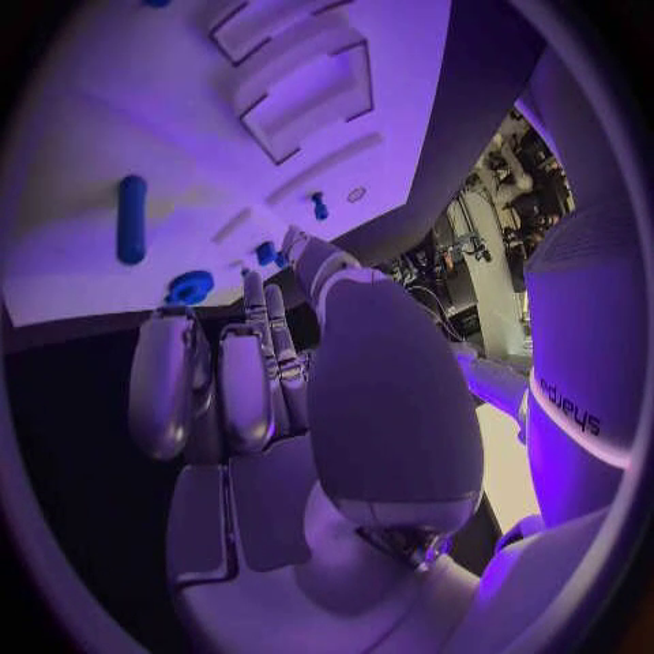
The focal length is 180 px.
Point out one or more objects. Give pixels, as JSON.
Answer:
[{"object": "cylinder", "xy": [131, 217]}]

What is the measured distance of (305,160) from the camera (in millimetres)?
120

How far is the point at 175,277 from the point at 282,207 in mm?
144

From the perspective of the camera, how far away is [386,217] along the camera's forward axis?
28.9 cm

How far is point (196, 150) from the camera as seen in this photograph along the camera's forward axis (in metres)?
0.074

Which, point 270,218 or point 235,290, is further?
point 235,290

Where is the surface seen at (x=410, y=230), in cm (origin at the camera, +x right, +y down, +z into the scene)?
(22.7, -19.8, 41.4)

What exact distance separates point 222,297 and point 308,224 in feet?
0.682

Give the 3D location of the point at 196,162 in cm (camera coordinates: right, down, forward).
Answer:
(-7.9, -8.2, 8.1)

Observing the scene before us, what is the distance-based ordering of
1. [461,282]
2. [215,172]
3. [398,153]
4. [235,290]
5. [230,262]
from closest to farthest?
[215,172] < [398,153] < [230,262] < [235,290] < [461,282]

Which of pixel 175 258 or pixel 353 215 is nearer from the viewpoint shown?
pixel 175 258

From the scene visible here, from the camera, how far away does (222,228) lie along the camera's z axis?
0.150m

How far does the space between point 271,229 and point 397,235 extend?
0.340m

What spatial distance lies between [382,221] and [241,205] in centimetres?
25.1

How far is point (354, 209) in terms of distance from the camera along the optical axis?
0.721ft

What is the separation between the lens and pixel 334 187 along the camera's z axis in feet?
0.524

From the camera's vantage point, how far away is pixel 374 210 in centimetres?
24.8

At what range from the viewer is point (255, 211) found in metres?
0.152
